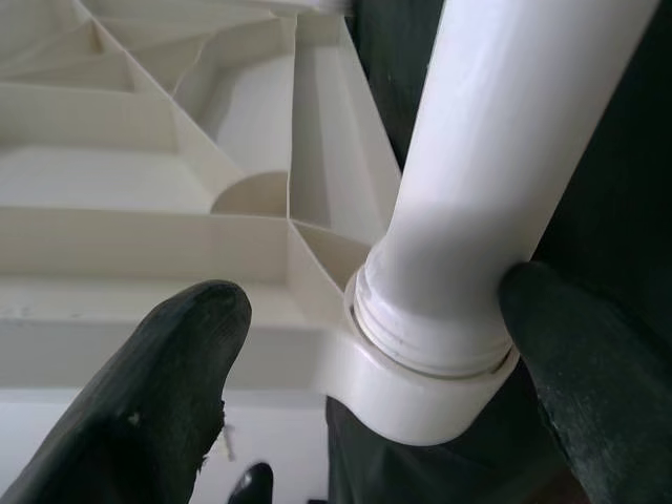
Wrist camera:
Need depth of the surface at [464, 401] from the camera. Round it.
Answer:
12 centimetres
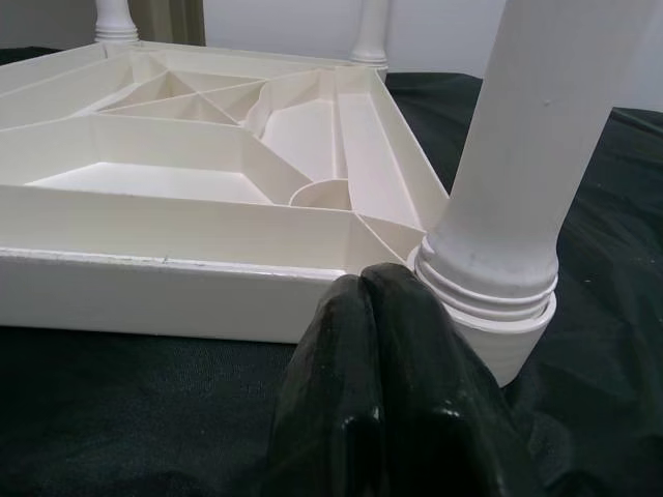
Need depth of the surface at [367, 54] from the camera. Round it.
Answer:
54 centimetres
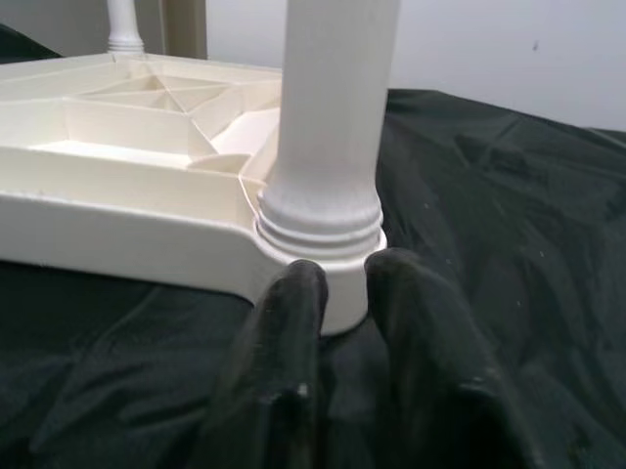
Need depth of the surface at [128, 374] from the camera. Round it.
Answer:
13 centimetres
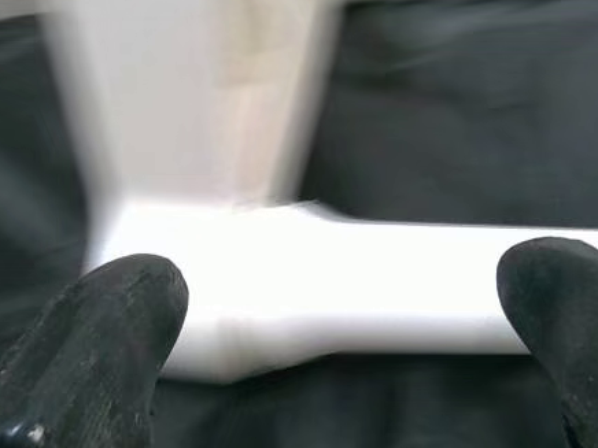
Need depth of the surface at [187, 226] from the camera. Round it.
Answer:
16 centimetres
